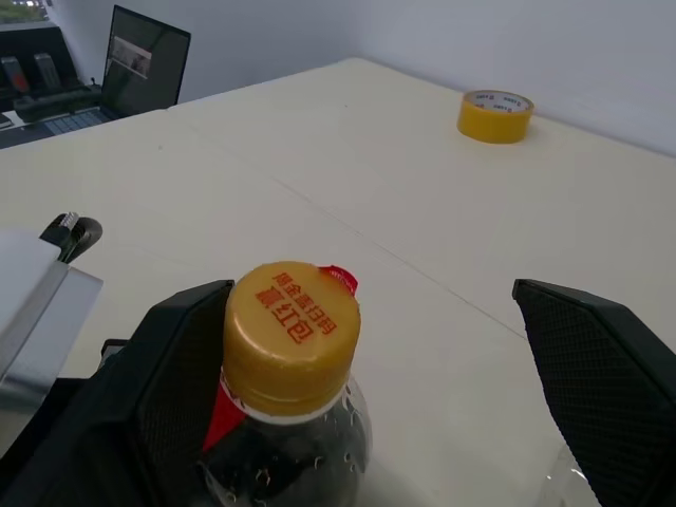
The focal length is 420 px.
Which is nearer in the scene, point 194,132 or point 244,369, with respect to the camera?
point 244,369

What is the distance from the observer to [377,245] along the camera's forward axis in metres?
0.364

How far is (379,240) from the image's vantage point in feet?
1.211

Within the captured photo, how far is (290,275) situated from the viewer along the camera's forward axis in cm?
9.4

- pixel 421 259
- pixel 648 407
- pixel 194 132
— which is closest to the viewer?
pixel 648 407

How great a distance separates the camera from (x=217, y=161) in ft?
1.570

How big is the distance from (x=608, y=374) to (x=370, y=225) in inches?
12.62

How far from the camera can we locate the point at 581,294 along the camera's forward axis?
84 mm

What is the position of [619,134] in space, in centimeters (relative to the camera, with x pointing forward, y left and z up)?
(53.7, -37.5, 15.4)

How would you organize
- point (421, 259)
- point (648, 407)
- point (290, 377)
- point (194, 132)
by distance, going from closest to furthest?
point (648, 407) → point (290, 377) → point (421, 259) → point (194, 132)

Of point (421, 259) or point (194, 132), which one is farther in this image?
point (194, 132)

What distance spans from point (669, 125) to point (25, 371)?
647mm

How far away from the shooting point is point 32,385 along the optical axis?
9.2cm

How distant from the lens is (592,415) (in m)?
0.073

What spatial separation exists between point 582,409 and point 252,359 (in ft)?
0.207

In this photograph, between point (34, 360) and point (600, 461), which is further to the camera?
point (34, 360)

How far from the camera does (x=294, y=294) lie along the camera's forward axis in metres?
0.093

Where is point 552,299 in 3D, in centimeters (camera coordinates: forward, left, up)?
(8.6, -4.6, -1.0)

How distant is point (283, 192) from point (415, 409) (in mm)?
261

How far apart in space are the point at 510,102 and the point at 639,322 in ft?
1.811

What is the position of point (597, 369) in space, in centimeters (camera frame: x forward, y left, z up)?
(7.2, -4.6, -2.0)

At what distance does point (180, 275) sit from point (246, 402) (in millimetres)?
258

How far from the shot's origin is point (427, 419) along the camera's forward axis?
238 mm
